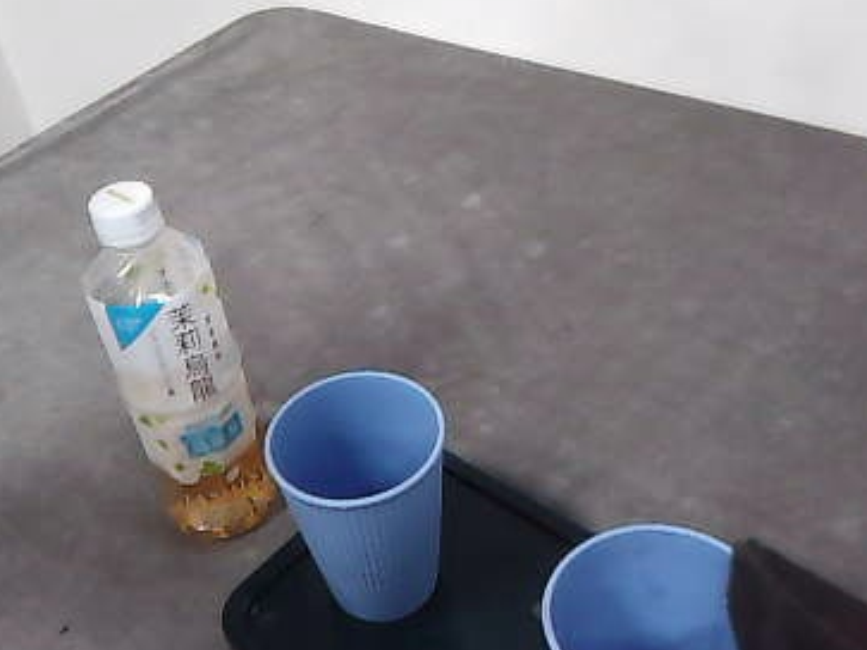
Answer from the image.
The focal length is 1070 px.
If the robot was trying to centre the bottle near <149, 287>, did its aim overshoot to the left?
no

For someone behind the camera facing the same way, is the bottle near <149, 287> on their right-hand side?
no

